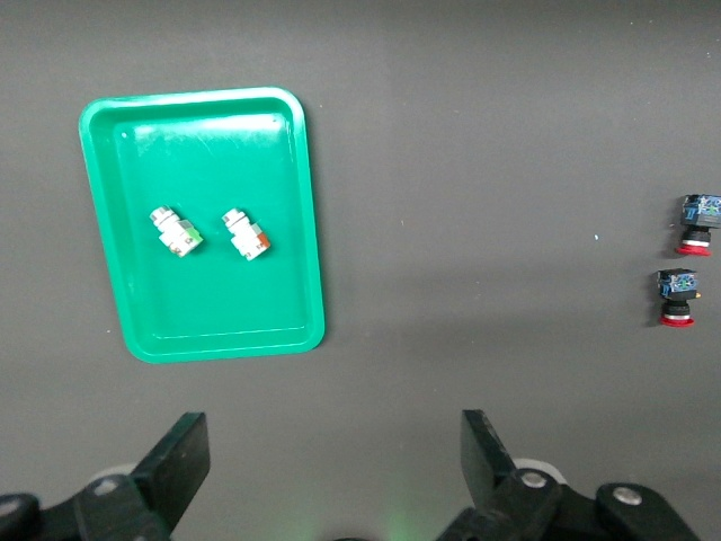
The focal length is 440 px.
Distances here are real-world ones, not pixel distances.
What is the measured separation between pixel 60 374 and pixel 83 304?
0.11m

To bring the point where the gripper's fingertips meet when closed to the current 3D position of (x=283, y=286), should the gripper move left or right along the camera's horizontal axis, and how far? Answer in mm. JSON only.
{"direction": "left", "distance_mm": 98}

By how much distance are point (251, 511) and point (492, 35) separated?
749mm

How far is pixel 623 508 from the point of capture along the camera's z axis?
93 millimetres

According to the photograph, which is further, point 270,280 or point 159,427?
point 159,427

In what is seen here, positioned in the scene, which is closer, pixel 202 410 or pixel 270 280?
pixel 270 280

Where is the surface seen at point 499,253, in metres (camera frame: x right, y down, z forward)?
(0.182, -0.030, 0.584)

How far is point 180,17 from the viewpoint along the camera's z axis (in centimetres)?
50.5

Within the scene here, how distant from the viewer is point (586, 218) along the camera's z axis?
0.58m

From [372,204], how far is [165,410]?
1.376ft

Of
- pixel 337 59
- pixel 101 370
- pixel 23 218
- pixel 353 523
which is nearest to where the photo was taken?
pixel 337 59

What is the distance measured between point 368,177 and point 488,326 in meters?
0.26

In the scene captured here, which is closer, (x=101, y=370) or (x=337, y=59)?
(x=337, y=59)

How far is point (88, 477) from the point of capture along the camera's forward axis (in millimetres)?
652

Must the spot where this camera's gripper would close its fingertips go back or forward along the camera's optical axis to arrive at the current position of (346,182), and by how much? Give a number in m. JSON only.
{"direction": "forward", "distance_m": 0.392}

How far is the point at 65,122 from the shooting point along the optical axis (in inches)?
20.83

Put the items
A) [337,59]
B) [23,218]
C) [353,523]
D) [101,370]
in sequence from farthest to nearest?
[353,523] → [101,370] → [23,218] → [337,59]

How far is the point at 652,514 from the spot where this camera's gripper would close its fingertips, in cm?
10.3

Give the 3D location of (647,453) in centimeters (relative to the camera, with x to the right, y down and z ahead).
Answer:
(43.7, 27.5, 66.8)

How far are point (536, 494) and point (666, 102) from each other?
24.37 inches

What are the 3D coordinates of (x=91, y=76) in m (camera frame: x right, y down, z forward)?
(-0.325, -0.238, 0.517)

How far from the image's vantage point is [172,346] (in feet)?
1.93

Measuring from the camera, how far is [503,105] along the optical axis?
0.54m

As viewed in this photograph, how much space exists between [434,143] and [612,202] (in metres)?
0.25

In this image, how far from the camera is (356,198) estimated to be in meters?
0.56

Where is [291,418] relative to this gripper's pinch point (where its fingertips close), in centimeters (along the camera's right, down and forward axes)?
(-9.6, 14.7, 47.2)

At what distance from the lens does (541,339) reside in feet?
2.02
